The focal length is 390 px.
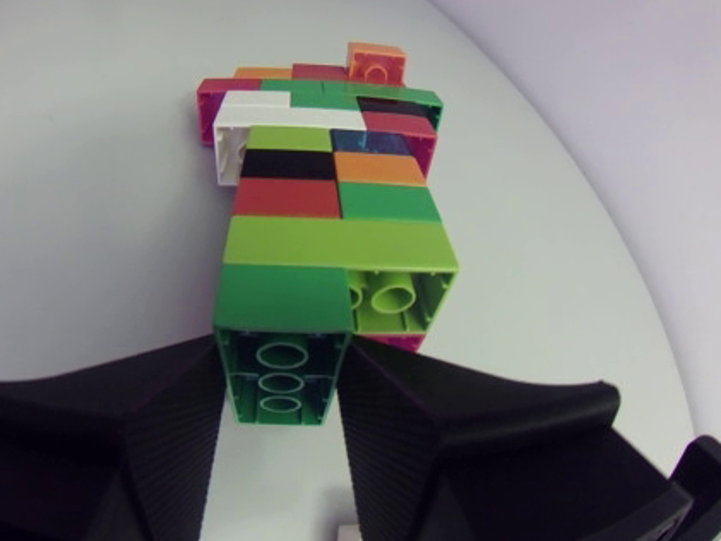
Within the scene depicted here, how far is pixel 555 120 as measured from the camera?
456 mm

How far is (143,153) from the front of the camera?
0.171m

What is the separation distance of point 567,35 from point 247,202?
51.1 centimetres

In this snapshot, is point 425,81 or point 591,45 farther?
point 591,45

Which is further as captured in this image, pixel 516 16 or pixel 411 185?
pixel 516 16

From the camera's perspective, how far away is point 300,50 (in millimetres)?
278

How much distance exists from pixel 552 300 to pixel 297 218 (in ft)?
0.755

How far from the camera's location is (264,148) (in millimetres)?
128

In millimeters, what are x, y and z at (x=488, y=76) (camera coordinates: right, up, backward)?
(176, 242, -440)

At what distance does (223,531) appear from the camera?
0.114 meters

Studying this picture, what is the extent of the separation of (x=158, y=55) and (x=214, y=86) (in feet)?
0.316

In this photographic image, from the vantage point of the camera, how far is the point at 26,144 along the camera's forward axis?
138 millimetres

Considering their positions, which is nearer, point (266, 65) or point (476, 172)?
point (266, 65)

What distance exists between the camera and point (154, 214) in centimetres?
15.9

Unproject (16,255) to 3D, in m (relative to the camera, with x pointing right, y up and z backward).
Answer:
(-0.144, 0.003, -0.118)

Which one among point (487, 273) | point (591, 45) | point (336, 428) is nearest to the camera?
point (336, 428)

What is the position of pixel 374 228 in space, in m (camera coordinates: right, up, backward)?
(0.004, 0.012, -0.108)

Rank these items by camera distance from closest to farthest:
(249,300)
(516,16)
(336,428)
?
(249,300), (336,428), (516,16)

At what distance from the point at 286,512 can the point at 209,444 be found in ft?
0.221

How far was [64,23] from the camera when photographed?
0.186 metres

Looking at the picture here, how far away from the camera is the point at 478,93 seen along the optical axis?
0.389 metres

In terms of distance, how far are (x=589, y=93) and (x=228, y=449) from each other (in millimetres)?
527

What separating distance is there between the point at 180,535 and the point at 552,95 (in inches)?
22.42
